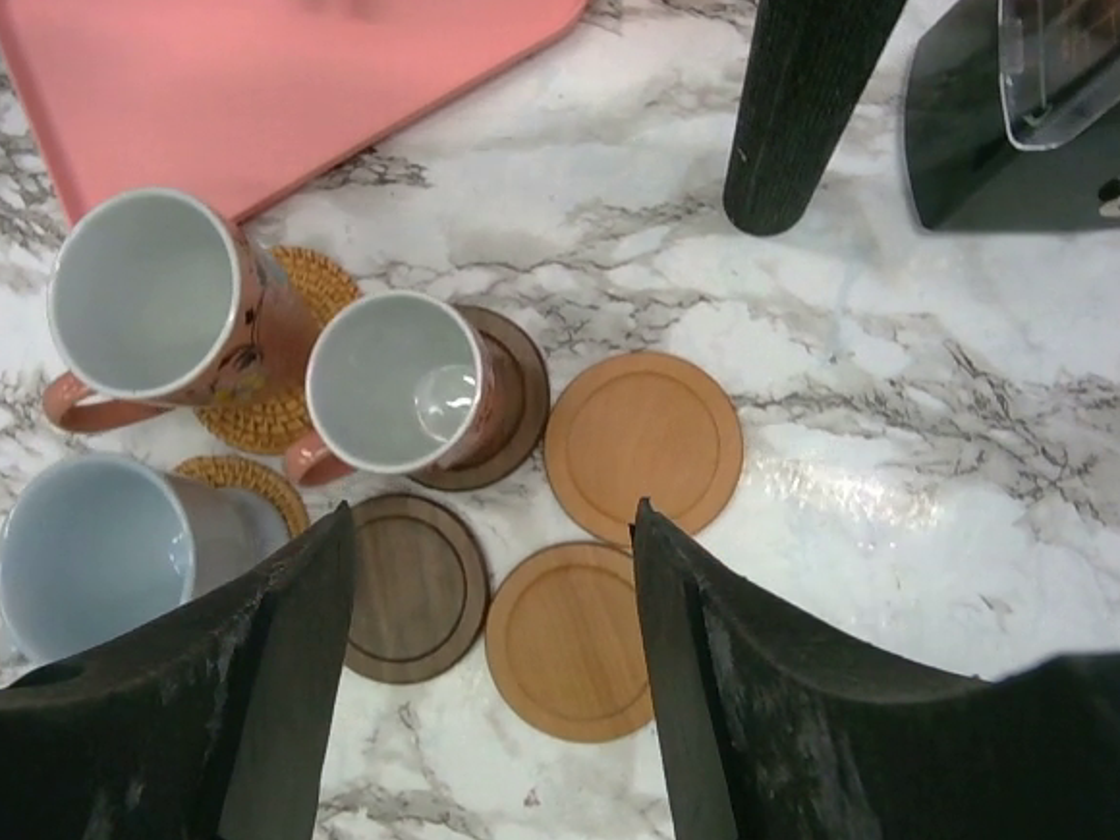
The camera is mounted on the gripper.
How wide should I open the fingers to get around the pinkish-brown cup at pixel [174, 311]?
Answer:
about 90 millimeters
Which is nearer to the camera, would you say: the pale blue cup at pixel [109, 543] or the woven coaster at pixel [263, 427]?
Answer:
the pale blue cup
